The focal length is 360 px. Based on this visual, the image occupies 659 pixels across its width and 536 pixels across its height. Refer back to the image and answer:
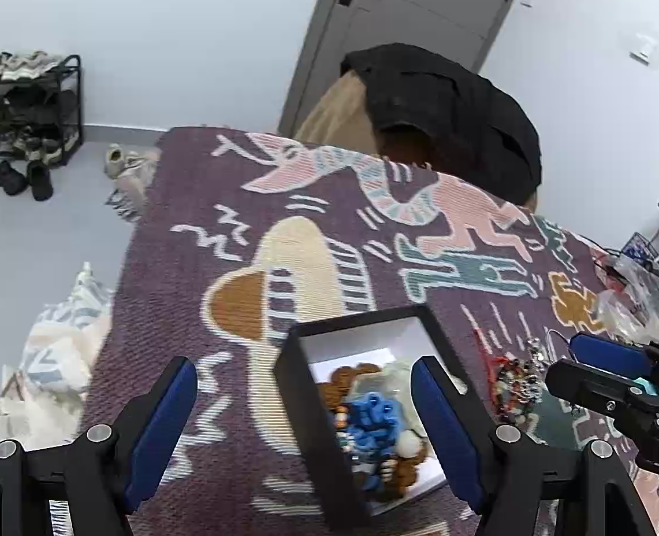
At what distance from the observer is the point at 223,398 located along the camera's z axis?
20.8 cm

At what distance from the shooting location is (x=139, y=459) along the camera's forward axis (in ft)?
0.214

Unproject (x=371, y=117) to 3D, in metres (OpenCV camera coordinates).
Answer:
(0.076, -0.262, 0.583)

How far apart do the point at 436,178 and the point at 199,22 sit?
4.471ft

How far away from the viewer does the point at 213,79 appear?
1412mm

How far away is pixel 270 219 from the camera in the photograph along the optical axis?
0.343m

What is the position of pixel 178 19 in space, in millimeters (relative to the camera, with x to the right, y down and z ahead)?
(-627, -1071, 1153)

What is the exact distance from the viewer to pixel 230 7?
1.170 metres

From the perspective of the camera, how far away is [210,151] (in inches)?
14.64

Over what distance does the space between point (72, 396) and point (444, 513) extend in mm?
400

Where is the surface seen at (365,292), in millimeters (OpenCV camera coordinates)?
(32, 22, 318)

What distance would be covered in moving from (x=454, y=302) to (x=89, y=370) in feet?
1.318

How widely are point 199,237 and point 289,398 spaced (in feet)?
0.527

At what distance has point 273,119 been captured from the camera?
1.628 metres

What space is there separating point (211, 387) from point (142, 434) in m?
0.148

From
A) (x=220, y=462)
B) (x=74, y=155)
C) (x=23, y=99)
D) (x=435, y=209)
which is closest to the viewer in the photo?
(x=220, y=462)

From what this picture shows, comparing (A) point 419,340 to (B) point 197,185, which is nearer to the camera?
(A) point 419,340

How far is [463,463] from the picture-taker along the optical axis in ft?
0.249

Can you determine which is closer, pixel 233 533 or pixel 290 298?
pixel 233 533

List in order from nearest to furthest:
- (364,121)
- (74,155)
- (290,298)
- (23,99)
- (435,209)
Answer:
1. (290,298)
2. (435,209)
3. (364,121)
4. (23,99)
5. (74,155)

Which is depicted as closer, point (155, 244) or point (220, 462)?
point (220, 462)

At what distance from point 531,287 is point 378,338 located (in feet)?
1.013

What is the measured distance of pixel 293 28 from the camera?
129.7cm
